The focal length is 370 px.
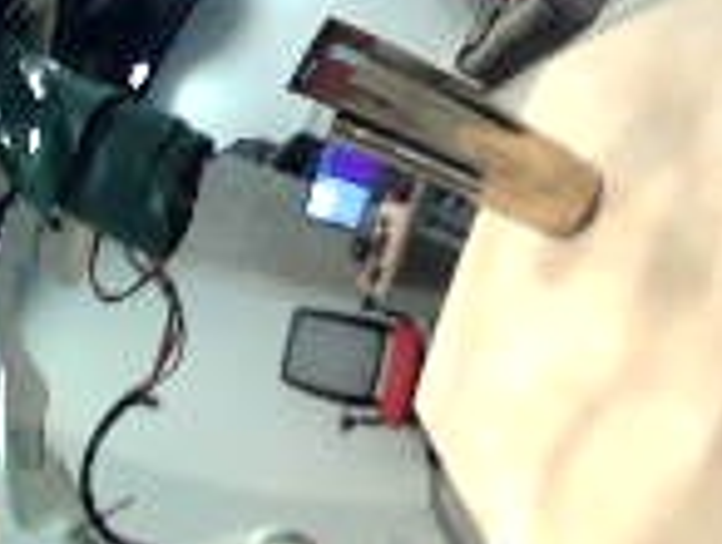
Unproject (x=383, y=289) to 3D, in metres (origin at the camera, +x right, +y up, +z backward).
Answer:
(0.080, -0.062, -1.429)

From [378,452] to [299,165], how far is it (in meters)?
2.128

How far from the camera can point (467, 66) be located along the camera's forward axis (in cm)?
333.8

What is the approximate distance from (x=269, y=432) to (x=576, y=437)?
2163mm

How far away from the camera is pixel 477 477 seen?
0.434 metres

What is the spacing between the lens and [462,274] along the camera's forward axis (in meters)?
0.690

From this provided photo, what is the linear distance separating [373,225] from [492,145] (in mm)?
1939

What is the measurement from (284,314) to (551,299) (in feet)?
8.208

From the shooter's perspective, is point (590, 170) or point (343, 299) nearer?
point (590, 170)

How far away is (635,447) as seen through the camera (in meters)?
0.203

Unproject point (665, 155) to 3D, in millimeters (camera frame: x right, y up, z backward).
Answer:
(264, 125, -263)

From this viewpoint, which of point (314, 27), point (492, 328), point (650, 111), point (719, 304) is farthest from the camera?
point (314, 27)

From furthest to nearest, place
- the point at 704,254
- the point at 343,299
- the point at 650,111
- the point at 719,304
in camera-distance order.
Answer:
1. the point at 343,299
2. the point at 650,111
3. the point at 704,254
4. the point at 719,304

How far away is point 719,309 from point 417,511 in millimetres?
2287

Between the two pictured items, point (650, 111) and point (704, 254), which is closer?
point (704, 254)

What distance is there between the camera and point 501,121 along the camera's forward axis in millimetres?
338

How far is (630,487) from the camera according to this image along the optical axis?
0.196 meters

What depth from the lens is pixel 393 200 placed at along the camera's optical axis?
1812mm

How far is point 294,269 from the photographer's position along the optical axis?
2820 millimetres

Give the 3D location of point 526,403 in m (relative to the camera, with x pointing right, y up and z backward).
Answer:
(0.169, -0.145, -0.368)

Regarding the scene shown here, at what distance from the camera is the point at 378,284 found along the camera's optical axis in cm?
151.7

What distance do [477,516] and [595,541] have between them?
21.9cm

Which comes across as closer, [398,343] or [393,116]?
[393,116]
